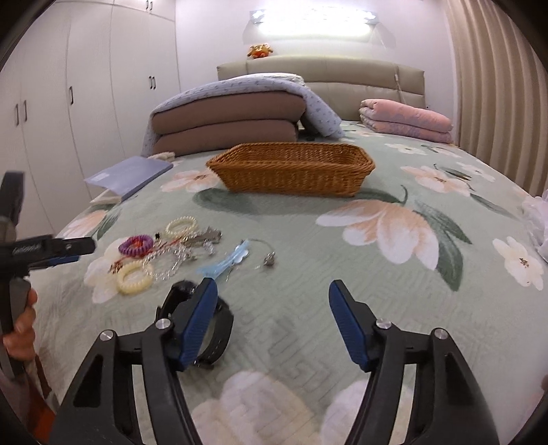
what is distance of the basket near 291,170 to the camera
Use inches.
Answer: 12.4 inches
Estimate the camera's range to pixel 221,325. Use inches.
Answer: 5.4 inches
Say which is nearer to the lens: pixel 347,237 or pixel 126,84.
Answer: pixel 347,237
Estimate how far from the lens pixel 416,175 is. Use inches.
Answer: 17.2 inches
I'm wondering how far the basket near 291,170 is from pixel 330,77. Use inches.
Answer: 65.6 inches
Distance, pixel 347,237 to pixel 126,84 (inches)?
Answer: 73.1 inches
